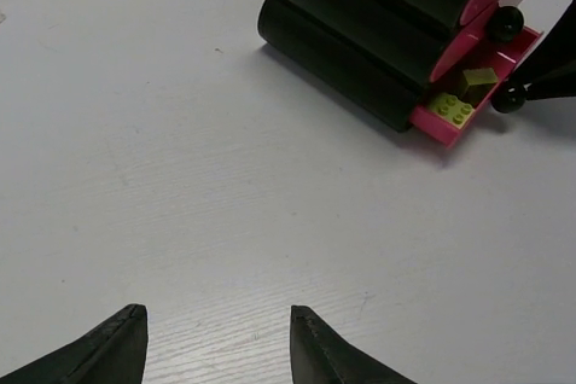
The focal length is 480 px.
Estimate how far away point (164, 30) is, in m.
0.54
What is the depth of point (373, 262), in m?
0.42
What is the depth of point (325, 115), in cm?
49.0
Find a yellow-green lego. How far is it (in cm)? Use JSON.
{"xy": [455, 111], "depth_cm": 44.4}
